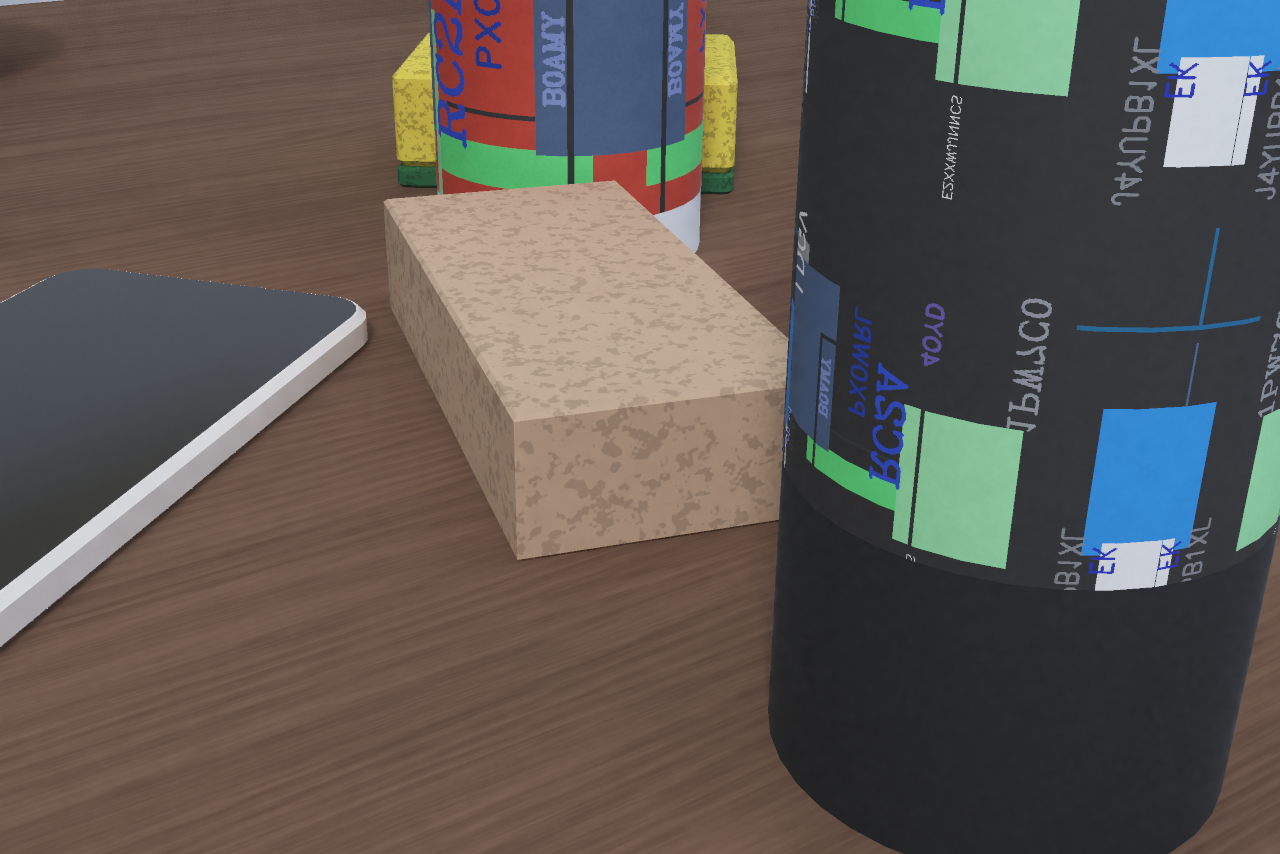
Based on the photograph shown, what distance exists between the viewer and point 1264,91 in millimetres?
141

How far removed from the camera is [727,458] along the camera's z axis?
24.9cm

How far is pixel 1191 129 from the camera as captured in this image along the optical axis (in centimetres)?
14.1

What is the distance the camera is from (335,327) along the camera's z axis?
1.029 feet

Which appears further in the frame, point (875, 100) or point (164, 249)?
point (164, 249)

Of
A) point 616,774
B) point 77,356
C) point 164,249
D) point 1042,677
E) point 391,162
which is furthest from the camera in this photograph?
point 391,162

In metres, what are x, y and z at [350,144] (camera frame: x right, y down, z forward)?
(-0.090, -0.088, 0.474)

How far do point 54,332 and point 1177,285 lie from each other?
0.235 metres

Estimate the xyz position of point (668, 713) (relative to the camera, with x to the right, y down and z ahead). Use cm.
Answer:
(0.4, 3.9, 20.9)

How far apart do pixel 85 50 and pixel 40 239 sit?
23.9 cm

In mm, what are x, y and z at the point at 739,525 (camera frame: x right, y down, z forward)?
(17, 16, 255)

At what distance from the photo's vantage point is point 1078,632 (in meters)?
0.165

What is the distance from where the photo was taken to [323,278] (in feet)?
1.194

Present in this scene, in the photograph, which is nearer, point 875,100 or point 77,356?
point 875,100

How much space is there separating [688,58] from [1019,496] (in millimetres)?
219

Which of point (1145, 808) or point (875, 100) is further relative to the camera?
point (1145, 808)

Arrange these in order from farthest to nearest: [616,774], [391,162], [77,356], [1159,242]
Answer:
[391,162]
[77,356]
[616,774]
[1159,242]

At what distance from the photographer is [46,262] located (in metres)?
0.372

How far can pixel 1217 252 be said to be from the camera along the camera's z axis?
147mm

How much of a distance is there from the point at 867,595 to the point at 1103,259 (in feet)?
0.158

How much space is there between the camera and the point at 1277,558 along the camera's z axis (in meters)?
0.249

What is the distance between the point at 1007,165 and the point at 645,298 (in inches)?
5.47

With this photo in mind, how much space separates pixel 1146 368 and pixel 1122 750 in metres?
0.048
